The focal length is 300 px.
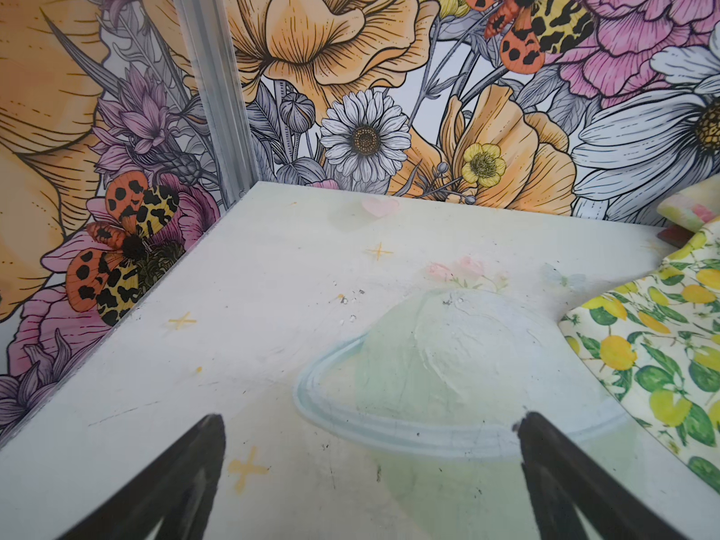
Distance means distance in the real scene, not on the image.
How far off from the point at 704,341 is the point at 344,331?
28.0 centimetres

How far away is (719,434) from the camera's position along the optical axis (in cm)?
18.8

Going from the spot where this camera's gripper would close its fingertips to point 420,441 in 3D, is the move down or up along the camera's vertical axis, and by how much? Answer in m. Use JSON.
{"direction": "down", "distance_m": 0.055}

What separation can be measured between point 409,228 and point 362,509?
0.269 metres

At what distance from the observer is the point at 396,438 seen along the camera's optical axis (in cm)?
19.9

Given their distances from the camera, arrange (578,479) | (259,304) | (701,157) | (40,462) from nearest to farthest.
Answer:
1. (578,479)
2. (40,462)
3. (259,304)
4. (701,157)

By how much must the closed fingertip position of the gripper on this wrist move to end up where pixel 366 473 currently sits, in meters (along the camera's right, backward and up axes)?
(0.001, -0.089, -0.066)

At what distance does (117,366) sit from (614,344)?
375 mm

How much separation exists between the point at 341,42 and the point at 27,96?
293mm

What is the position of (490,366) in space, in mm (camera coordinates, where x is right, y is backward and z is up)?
(103, -234, -70)

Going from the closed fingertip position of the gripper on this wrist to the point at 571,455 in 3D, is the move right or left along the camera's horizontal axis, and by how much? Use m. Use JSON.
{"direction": "right", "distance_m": 0.050}

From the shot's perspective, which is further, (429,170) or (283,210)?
(429,170)

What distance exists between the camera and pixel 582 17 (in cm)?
29.9

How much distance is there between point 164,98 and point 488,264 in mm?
396

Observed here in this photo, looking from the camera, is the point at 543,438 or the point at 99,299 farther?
the point at 99,299

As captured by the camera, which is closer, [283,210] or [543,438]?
[543,438]

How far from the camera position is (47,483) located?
18.6 cm

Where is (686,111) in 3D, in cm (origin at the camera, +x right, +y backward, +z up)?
(37.5, -32.4, 17.0)

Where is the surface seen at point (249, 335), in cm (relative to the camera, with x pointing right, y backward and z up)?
(-9.1, -25.9, -5.0)

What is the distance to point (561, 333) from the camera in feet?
0.838

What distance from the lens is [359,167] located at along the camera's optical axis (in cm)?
45.2

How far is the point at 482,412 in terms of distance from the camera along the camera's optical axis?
20.9 centimetres

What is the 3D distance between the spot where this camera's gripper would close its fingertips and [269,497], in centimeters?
12.3

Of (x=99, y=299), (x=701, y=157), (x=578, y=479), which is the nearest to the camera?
(x=578, y=479)

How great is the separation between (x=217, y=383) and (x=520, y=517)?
209 mm

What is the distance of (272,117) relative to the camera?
0.435m

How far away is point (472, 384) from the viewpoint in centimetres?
22.4
